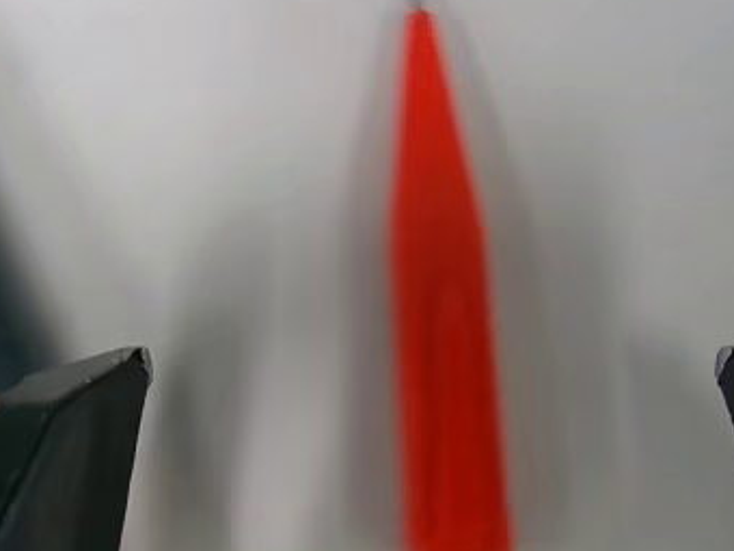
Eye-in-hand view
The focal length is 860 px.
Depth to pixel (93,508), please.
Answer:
83 mm
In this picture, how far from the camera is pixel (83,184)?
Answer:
149 mm
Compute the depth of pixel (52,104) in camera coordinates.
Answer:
153 mm
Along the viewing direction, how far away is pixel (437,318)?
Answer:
140 mm
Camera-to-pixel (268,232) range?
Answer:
147 mm
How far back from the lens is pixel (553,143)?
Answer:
153 mm
